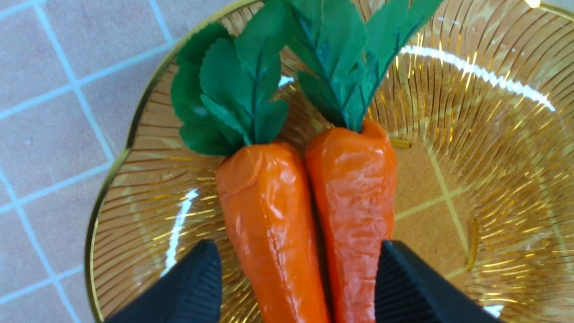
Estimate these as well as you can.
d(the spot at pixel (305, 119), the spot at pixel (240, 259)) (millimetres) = 68
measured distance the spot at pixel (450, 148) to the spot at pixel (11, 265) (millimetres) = 217
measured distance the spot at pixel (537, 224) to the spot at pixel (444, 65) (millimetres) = 95
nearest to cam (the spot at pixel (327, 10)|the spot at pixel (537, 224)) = spot at pixel (327, 10)
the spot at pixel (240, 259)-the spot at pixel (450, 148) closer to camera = spot at pixel (240, 259)
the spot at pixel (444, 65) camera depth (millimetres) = 192
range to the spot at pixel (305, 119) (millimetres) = 192
